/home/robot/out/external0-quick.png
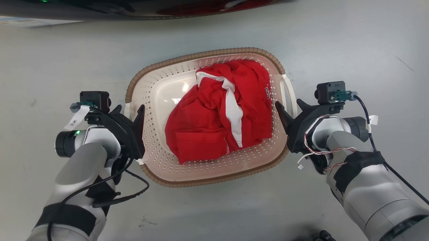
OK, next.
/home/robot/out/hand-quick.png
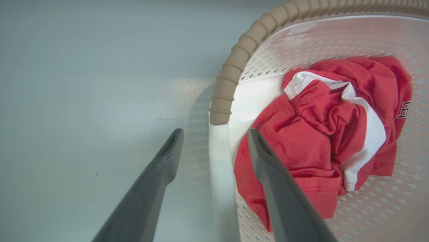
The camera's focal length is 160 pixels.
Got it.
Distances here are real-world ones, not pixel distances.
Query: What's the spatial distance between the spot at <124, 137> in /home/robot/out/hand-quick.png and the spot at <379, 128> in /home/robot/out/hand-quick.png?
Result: 0.304 m.
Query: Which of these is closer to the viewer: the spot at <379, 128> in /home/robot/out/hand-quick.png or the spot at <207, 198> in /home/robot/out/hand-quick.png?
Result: The spot at <379, 128> in /home/robot/out/hand-quick.png.
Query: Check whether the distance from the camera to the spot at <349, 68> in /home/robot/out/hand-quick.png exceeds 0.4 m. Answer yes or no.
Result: No.
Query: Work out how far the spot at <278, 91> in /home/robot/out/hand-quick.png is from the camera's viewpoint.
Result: 0.237 m.
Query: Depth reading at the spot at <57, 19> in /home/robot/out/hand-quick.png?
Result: 0.173 m.
